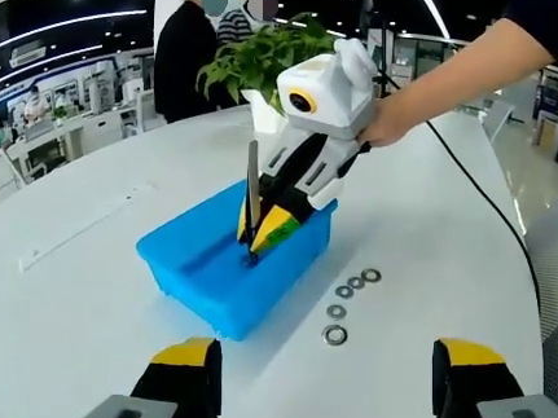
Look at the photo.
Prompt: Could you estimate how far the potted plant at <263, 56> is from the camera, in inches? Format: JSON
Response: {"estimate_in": 23.3}

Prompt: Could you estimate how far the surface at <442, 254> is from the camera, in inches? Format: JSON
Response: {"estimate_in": 10.3}

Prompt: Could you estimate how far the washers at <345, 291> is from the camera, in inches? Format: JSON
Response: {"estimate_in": 9.1}

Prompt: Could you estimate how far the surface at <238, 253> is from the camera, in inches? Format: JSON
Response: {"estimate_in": 11.4}

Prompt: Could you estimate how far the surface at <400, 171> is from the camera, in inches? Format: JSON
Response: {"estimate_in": 18.8}

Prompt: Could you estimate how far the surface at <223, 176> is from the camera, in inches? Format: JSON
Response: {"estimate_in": 19.2}

